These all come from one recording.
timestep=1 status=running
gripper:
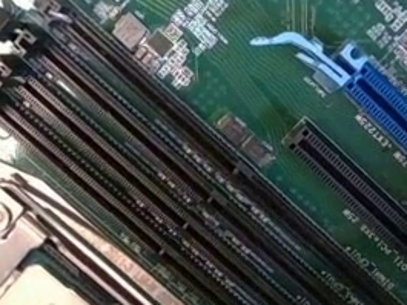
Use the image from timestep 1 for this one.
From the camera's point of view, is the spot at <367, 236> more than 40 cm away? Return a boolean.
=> False
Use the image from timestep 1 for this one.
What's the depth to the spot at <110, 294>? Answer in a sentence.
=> The depth at the spot at <110, 294> is 17.0 cm.
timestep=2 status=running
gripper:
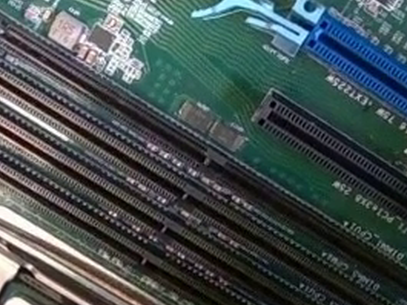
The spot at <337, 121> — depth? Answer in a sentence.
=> From the lens, the spot at <337, 121> is about 14.9 cm away.
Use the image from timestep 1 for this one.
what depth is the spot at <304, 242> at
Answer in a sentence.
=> The depth of the spot at <304, 242> is 16.5 cm.
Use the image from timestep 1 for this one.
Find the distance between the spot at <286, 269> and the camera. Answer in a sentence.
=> The camera sees the spot at <286, 269> at a depth of 16.6 cm.
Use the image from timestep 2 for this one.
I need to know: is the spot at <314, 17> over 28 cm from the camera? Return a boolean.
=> False
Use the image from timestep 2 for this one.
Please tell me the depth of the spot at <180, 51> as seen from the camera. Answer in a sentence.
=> The z-distance from the camera to the spot at <180, 51> is 15.0 cm.
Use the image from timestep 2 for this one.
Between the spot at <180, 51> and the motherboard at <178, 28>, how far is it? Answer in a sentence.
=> The 3D distance between the motherboard at <178, 28> and the spot at <180, 51> comes to 0.5 cm.
